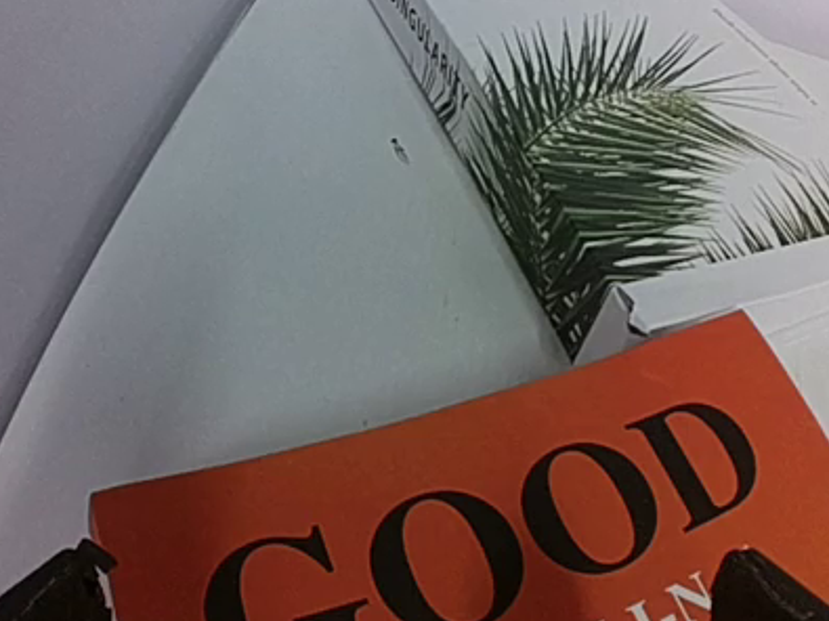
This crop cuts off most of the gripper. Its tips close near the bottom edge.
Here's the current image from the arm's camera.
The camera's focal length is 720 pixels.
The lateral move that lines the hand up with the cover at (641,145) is 0.080 m right.
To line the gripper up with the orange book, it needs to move 0.014 m right.
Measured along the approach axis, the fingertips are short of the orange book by 0.031 m.
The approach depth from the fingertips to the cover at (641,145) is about 0.172 m.
